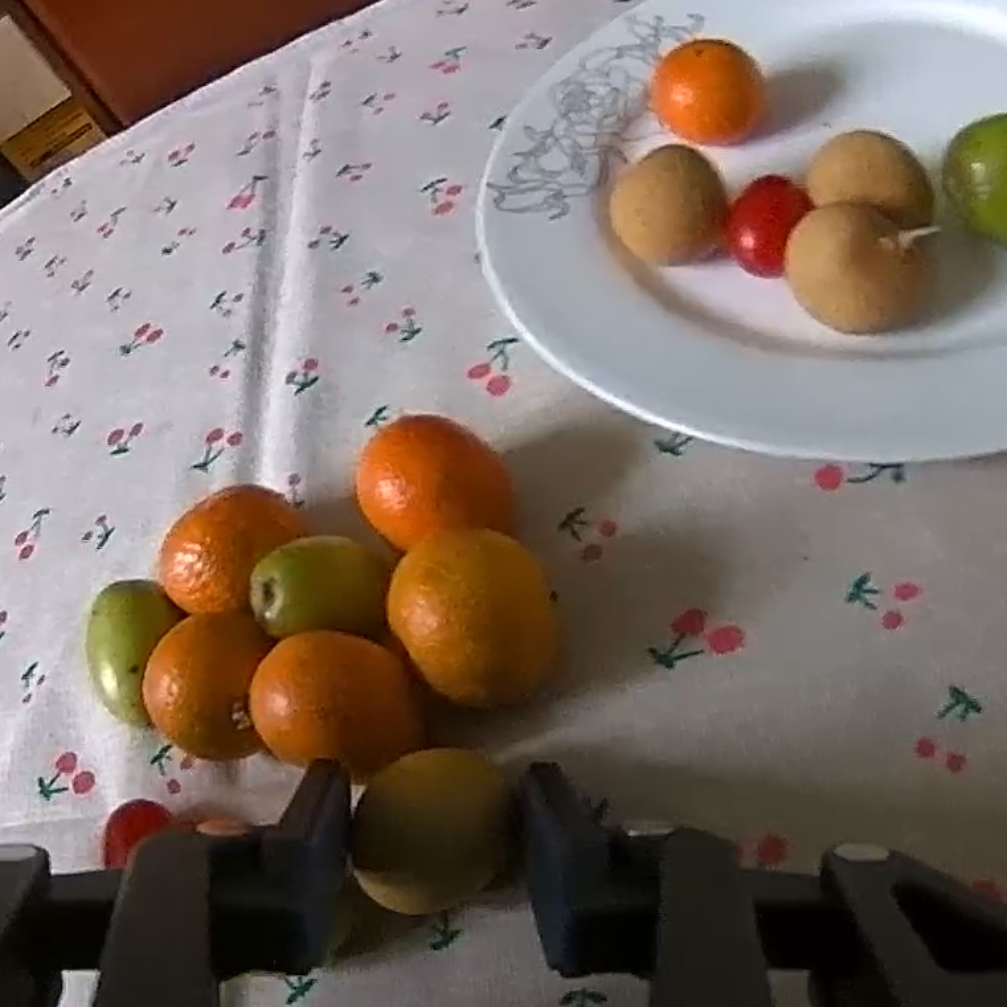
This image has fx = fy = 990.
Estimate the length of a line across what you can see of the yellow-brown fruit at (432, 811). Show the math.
Actual span ≈ 2.5 cm
Edge pixels: (432, 749), (432, 915)
Apparent span = 915 - 749 = 166 px
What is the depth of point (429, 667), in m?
0.174
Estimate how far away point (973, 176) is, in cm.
17.2
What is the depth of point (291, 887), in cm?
9.8
